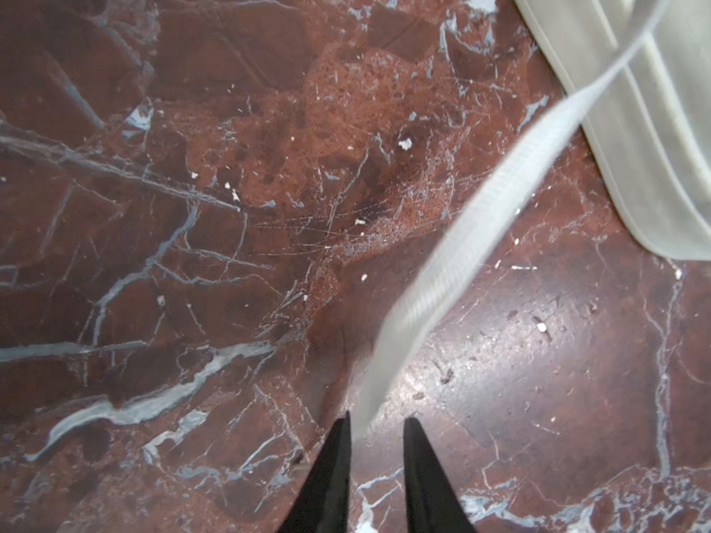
lens-to-point (557, 36) distance:
13.4 cm.
point (237, 280) ↔ point (388, 141) distance:
9.8 cm.
depth at point (412, 243):
15.0 cm.
point (388, 141) distance to camera:
14.6 cm.
